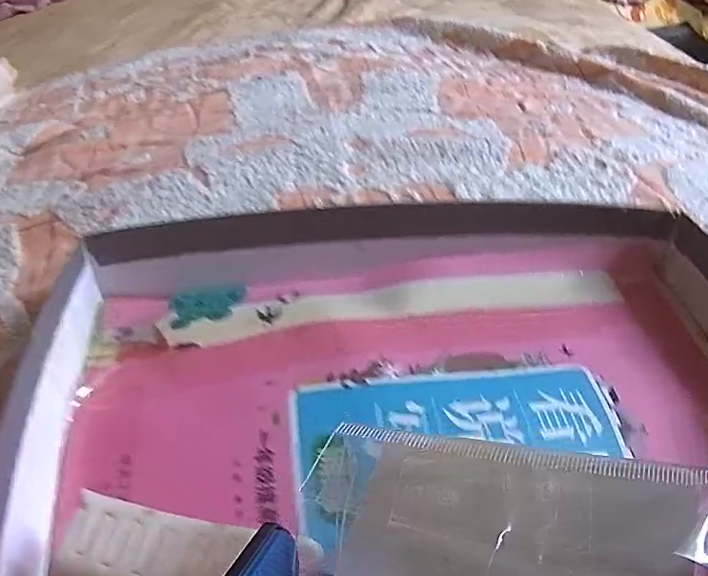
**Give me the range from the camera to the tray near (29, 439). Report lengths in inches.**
The tray near (29, 439) sits about 7.1 in away.

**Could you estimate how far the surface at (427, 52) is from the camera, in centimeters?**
About 58.4 cm.

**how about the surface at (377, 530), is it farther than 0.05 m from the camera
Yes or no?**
yes

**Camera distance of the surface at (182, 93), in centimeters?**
About 48.7 cm from the camera.

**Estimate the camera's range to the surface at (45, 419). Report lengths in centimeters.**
Somewhere near 19.6 cm.

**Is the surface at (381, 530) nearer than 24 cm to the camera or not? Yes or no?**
yes

